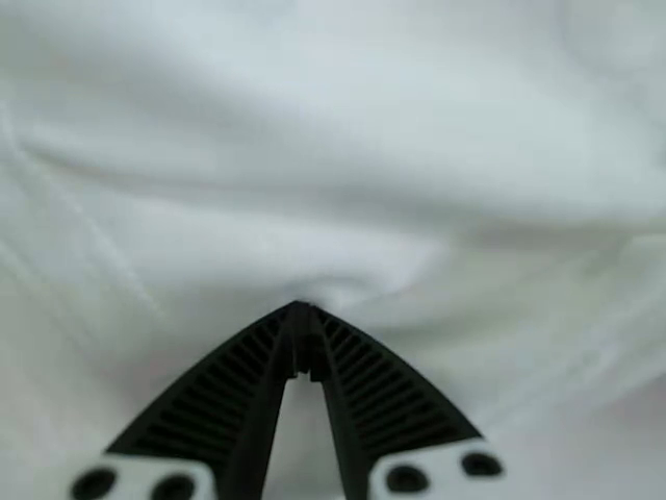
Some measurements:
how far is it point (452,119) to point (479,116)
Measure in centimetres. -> About 0.7 centimetres apart.
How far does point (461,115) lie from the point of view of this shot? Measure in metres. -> Depth: 0.120 metres.
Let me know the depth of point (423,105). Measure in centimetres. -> Estimated at 11.9 centimetres.
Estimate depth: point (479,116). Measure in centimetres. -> Its depth is about 12.0 centimetres.
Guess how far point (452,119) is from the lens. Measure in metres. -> 0.120 metres, roughly.
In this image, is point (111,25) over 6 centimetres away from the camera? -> yes
